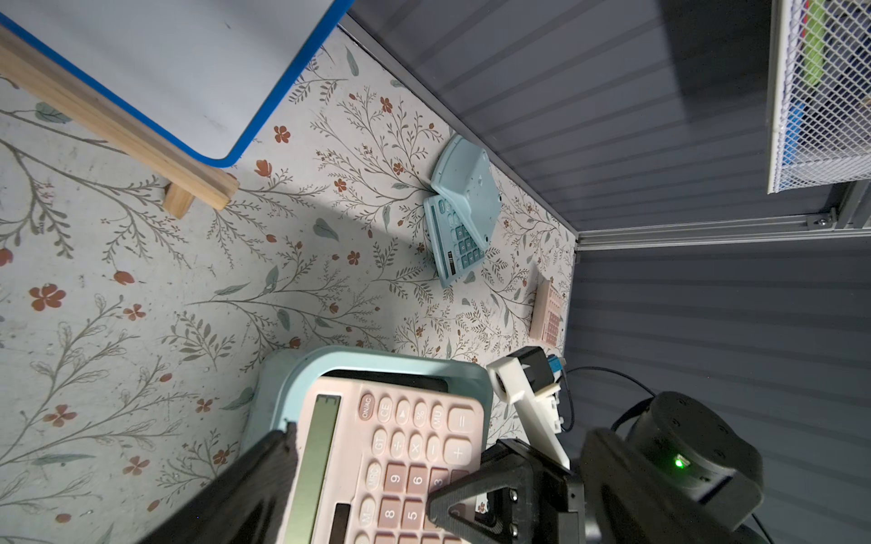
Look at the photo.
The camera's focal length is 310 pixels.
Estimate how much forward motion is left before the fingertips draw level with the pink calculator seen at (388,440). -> about 8 cm
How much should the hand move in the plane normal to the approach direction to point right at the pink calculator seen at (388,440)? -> left 3 cm; down 11 cm
